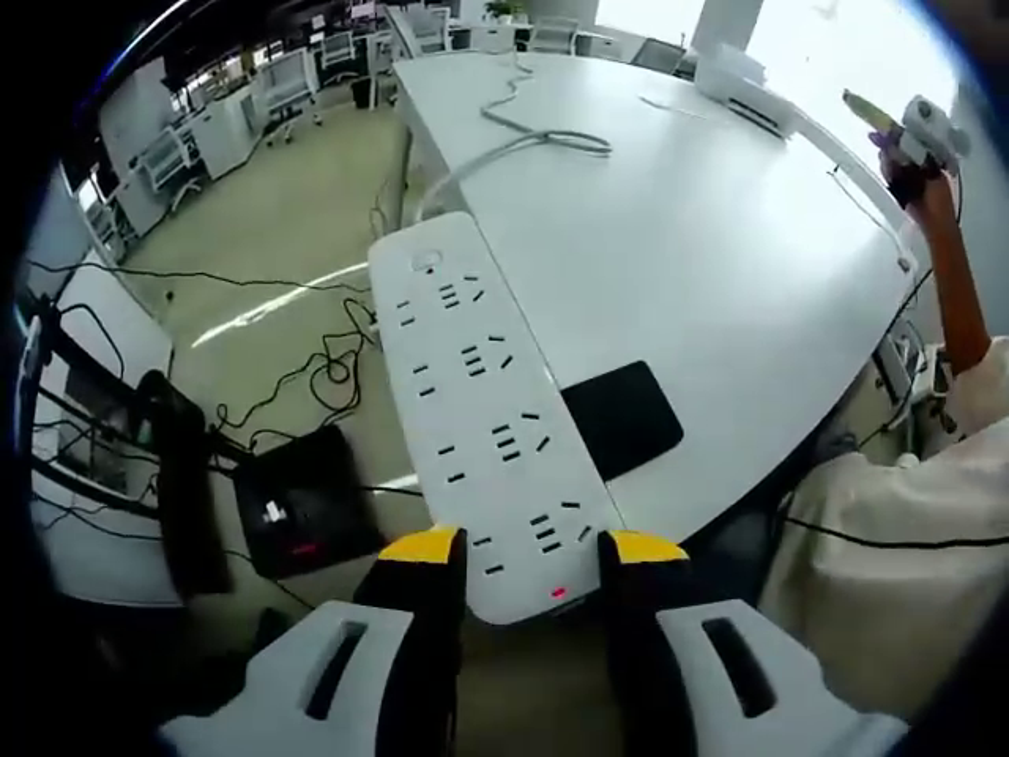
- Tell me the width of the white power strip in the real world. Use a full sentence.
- From the image, the width of the white power strip is estimated at 7 centimetres.
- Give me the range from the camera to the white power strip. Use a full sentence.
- The photo places the white power strip at a depth of 14 centimetres.
